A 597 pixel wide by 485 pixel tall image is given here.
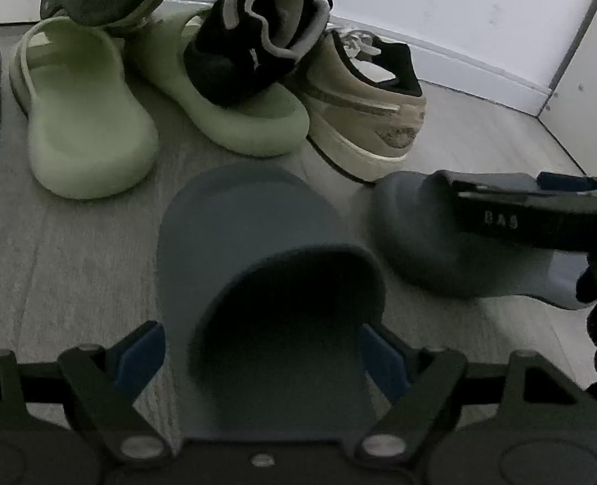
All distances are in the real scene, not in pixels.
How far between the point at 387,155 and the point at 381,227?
0.250 ft

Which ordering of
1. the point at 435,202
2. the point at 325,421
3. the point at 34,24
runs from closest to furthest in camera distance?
the point at 325,421 < the point at 435,202 < the point at 34,24

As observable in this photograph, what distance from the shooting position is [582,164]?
1.909 ft

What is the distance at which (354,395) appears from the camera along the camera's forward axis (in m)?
0.206

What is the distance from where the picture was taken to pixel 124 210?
25.8 centimetres

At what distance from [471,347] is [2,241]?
1.044 feet

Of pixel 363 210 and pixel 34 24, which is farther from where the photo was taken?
pixel 34 24

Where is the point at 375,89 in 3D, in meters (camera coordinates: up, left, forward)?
(0.117, -0.061, 0.301)

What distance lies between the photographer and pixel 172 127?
33.1 cm

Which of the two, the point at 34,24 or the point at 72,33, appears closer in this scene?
the point at 72,33

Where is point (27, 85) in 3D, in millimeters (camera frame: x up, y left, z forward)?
(124, 212, 258)

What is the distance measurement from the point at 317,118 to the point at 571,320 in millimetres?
300

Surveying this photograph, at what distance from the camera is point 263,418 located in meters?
0.186

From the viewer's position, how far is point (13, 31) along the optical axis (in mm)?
368

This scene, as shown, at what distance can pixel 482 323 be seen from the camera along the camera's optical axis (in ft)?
0.928

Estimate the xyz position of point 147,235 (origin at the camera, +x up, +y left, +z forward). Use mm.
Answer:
(4, 95, 250)

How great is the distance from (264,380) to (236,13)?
237 mm

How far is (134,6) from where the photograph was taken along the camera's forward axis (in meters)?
0.218

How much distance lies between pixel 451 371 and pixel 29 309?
8.29 inches

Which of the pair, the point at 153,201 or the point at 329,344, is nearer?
the point at 329,344

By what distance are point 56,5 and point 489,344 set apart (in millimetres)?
458

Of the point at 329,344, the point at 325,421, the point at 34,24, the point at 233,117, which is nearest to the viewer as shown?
the point at 325,421

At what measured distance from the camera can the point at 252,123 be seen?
316 millimetres
